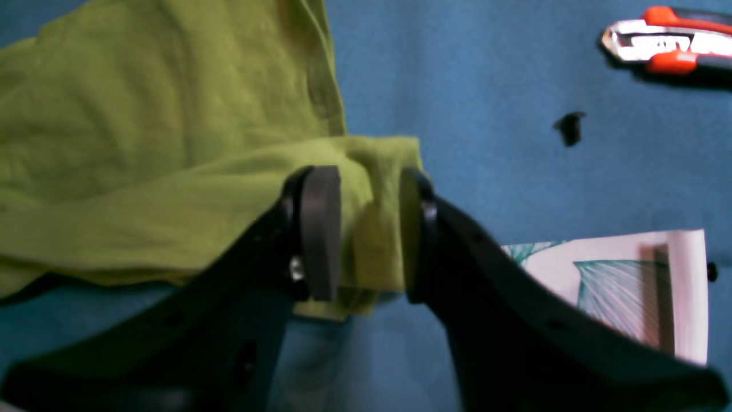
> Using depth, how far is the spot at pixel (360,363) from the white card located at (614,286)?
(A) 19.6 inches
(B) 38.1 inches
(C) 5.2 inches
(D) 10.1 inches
C
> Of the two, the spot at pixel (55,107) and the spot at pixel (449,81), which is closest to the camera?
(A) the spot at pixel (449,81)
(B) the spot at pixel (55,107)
A
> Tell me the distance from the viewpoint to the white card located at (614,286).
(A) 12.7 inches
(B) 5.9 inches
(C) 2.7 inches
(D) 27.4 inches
B
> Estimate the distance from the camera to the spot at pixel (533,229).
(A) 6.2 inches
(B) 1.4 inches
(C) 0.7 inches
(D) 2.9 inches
A
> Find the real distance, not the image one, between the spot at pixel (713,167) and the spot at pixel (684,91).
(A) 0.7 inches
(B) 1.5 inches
B
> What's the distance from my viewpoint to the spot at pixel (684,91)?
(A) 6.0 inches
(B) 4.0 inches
A
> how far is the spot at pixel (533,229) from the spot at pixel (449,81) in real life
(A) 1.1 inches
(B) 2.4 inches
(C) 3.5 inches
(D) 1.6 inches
C
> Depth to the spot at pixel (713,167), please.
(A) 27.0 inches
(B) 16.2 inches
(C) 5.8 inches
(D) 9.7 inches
C
